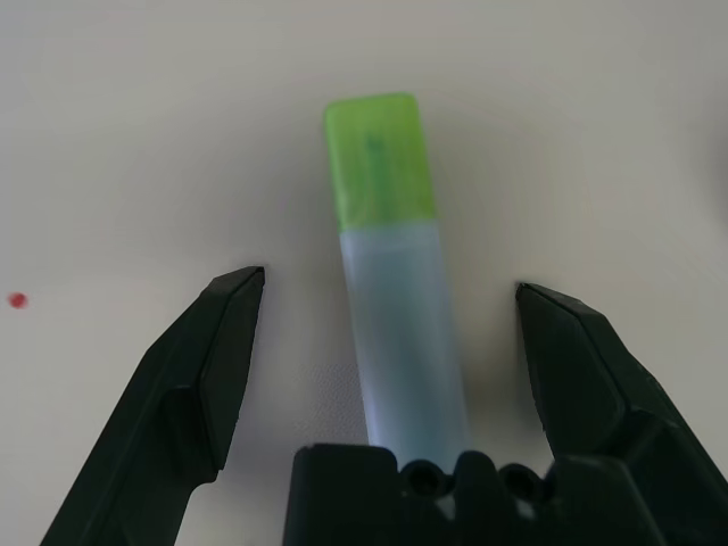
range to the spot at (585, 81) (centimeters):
12.7
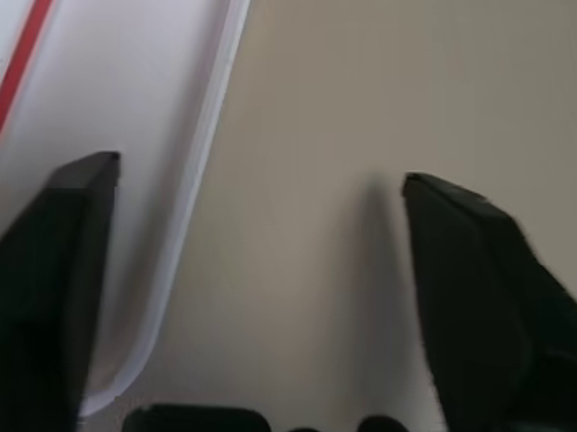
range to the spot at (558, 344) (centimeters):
7.9
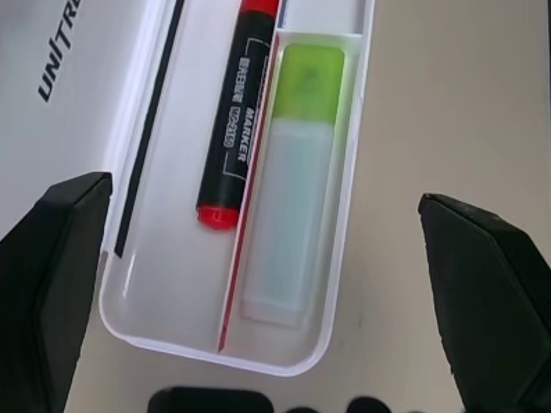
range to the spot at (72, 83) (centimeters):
19.3
